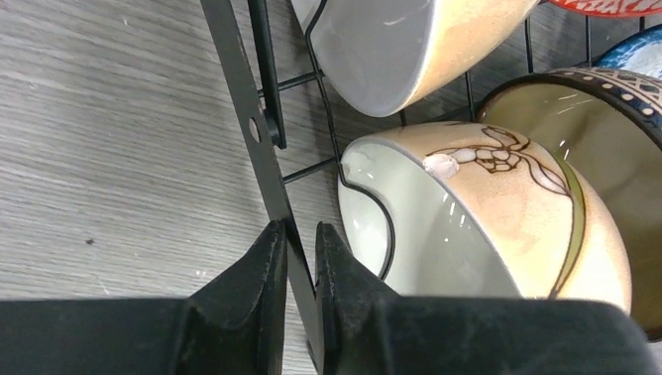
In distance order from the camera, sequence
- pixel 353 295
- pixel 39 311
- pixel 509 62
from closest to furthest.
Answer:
pixel 39 311
pixel 353 295
pixel 509 62

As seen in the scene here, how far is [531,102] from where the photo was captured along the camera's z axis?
0.182 meters

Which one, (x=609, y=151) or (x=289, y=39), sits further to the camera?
(x=289, y=39)

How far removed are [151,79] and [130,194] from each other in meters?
0.050

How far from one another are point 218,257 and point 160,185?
45mm

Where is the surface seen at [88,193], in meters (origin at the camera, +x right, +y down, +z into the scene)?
(-0.101, 0.003, 0.172)

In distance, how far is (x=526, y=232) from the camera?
0.134 m

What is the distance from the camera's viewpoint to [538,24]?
0.756 ft

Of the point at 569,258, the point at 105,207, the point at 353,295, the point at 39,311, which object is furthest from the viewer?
the point at 105,207

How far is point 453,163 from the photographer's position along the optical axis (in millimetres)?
141

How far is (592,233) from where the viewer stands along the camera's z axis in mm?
141

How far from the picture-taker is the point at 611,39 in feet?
0.821

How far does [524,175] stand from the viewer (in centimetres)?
14.5

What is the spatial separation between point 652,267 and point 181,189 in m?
0.185

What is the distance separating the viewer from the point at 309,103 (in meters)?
0.197

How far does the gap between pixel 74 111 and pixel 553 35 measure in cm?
23.9

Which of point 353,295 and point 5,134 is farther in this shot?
point 5,134

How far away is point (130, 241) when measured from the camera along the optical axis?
184 millimetres

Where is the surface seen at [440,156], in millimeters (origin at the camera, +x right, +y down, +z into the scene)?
(36, -10, 142)

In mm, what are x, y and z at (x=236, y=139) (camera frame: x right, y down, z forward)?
(-42, -21, 189)

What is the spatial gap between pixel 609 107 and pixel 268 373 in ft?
0.500

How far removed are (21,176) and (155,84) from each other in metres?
0.064
